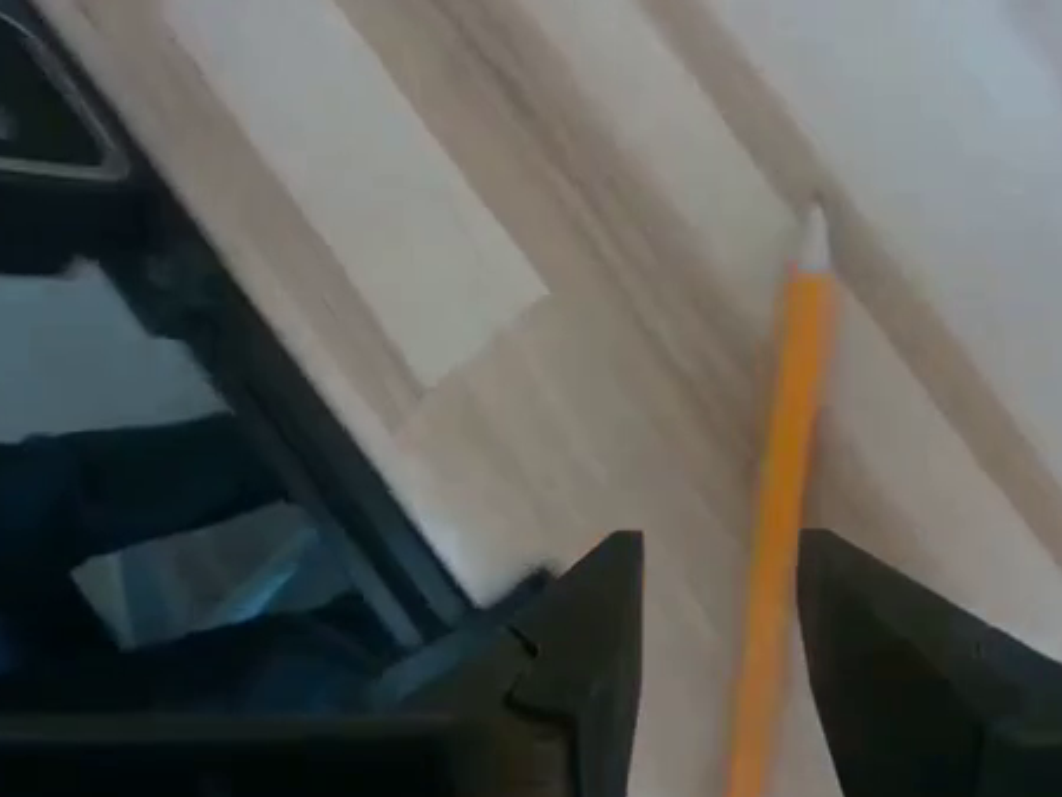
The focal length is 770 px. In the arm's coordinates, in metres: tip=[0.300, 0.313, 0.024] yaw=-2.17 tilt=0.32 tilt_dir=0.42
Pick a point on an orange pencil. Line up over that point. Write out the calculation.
Orange pencil: at (784, 449)
Going straight down, the gripper lands at: (757, 498)
Gap right in the image ~ 0.005 m
Gap up in the image ~ 0.009 m
Image right, in the arm's axes = (cos(yaw), sin(yaw)) = (cos(-2.17), sin(-2.17)) = (-0.564, -0.826)
Image up, in the arm's axes = (-sin(yaw), cos(yaw)) = (0.826, -0.564)
Move = gap right * image right + gap up * image up = 0.005 * (-0.564, -0.826) + 0.009 * (0.826, -0.564) = (0.005, -0.009) m
Target = tip + move = (0.300, 0.313) + (0.005, -0.009) = (0.305, 0.304) m
Distance to move = sqrt(0.005**2 + (-0.009)**2) = 0.010 m
Lined up to begin with (within 0.02 m)? 0.010 < 0.02, so yes
